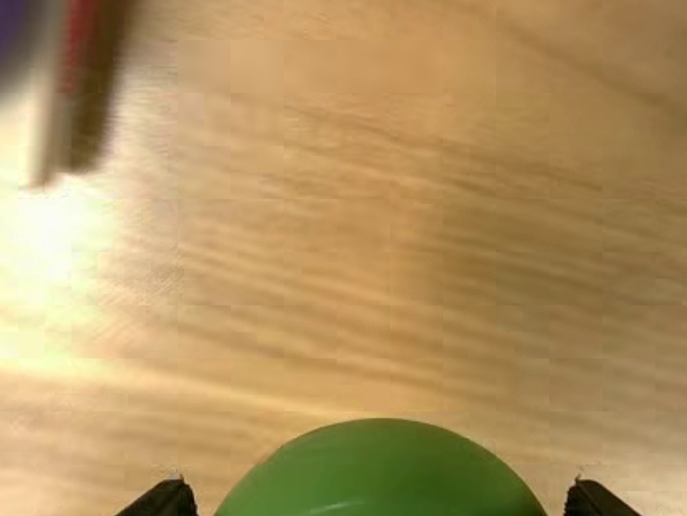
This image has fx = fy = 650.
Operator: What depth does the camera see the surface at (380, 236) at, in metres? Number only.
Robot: 0.164
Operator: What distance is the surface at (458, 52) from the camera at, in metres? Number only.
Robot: 0.151
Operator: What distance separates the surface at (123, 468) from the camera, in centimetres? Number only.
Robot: 18.6
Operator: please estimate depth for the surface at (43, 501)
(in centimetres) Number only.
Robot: 19.0
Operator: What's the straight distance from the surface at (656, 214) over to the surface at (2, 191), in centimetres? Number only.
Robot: 16.4
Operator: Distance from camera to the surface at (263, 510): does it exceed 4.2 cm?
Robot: Yep.
